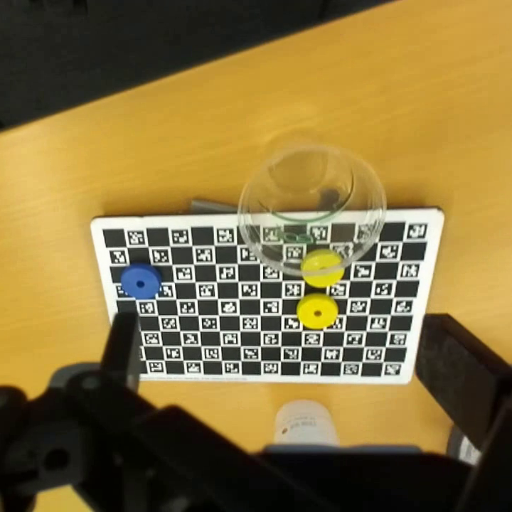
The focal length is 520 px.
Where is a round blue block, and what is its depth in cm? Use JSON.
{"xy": [141, 278], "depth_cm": 48.5}
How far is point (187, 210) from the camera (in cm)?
47.2
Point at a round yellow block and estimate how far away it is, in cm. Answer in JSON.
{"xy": [318, 308], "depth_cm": 47.7}
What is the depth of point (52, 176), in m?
0.47
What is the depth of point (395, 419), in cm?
55.9
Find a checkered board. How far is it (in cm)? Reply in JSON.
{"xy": [223, 333], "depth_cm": 51.8}
